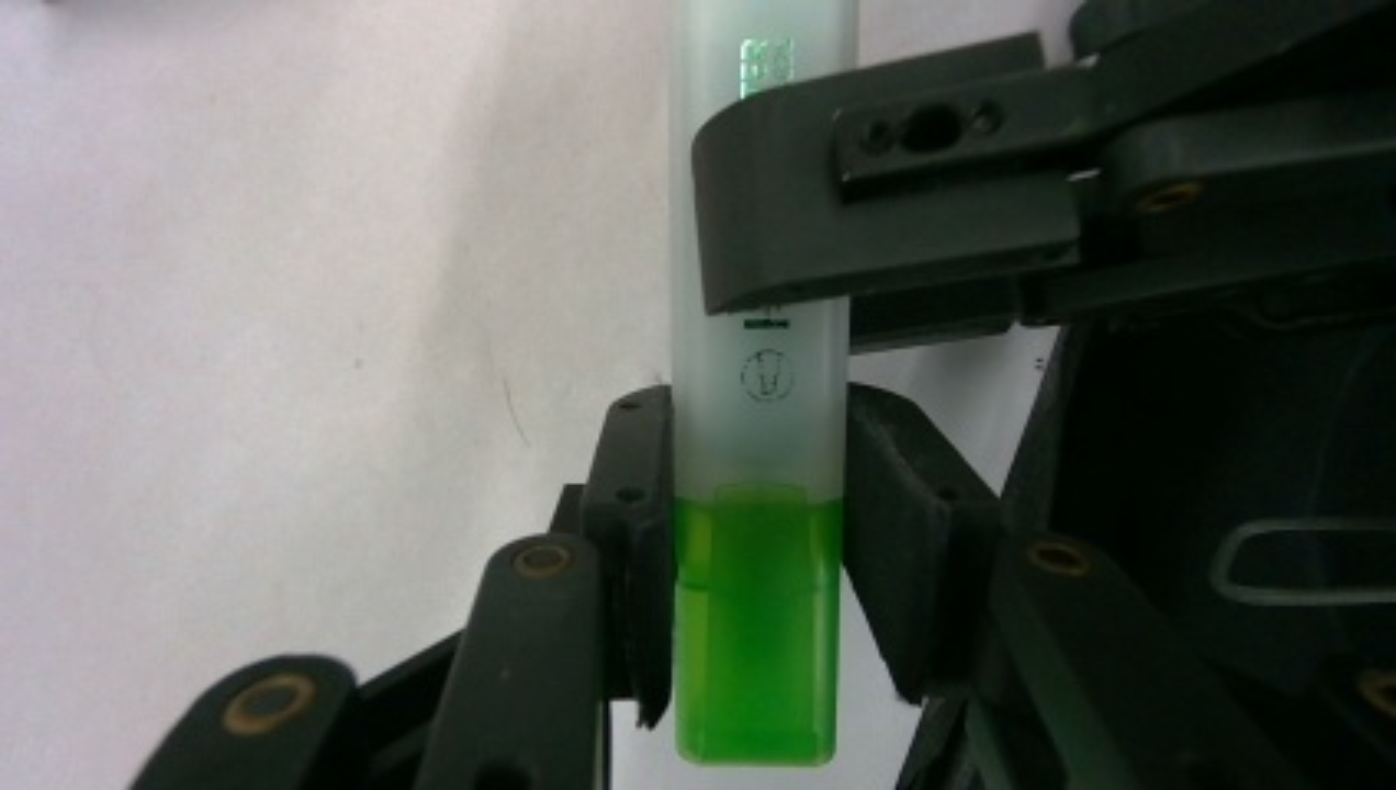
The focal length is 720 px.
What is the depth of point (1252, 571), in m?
0.198
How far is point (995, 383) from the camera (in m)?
0.167
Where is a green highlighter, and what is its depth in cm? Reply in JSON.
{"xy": [762, 357], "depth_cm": 8.1}
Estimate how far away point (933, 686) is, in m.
0.075
